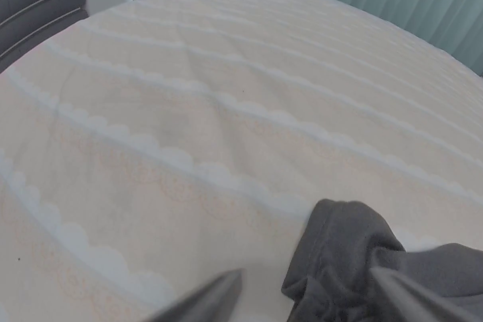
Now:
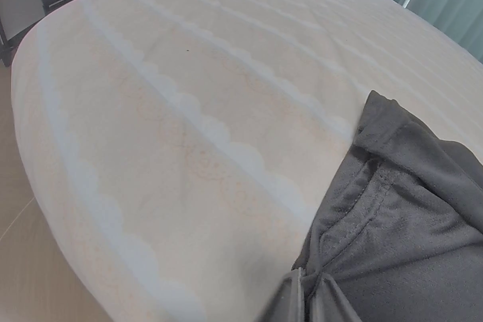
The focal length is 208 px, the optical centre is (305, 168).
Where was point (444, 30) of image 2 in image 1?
[362, 6]
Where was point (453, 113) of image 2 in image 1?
[413, 145]
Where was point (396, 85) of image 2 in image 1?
[332, 150]
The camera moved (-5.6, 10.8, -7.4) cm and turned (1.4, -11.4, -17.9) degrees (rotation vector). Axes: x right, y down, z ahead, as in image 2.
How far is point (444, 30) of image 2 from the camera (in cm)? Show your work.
Same point in image 1: (362, 6)
Lens distortion: too large to triangulate
Estimated depth ~ 111.5 cm
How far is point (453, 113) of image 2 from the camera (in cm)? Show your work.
Same point in image 1: (413, 145)
Lens distortion: too large to triangulate
Estimated depth ~ 26.8 cm
